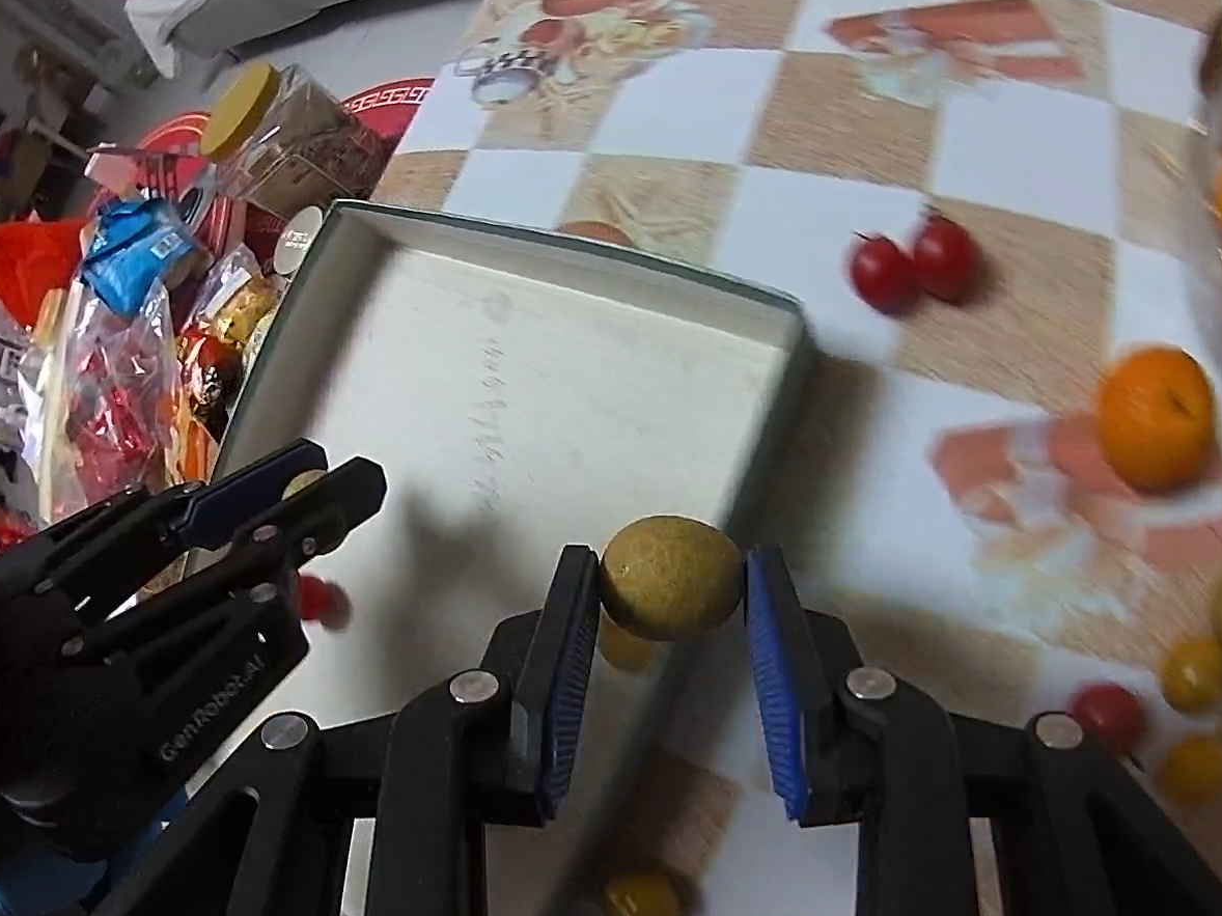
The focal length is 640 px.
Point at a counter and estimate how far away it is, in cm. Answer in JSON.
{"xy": [787, 112], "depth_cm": 21.5}
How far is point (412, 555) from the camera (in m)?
0.211
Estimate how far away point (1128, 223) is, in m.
0.161
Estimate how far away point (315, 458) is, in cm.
19.0
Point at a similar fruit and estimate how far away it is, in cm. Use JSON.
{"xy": [670, 578], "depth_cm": 11.0}
